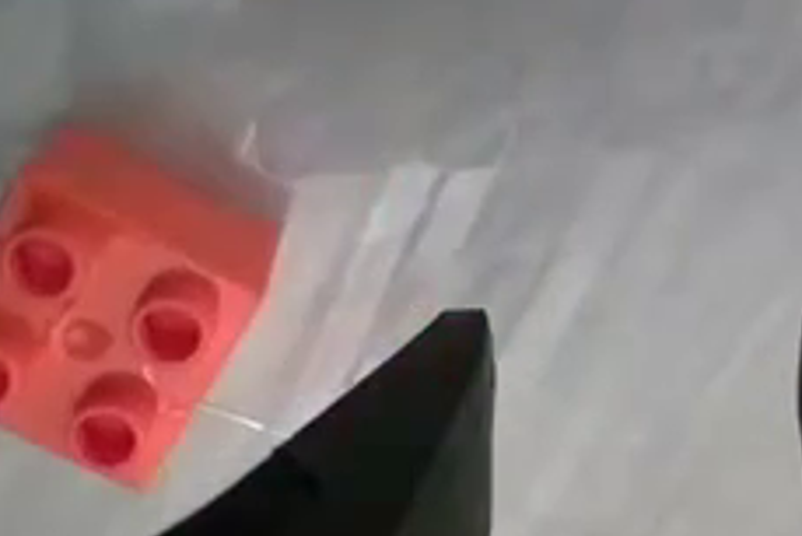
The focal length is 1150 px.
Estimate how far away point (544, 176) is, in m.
0.165
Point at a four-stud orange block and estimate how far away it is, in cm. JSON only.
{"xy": [106, 296], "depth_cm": 14.0}
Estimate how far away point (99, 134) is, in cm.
15.3
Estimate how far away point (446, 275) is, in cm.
16.7
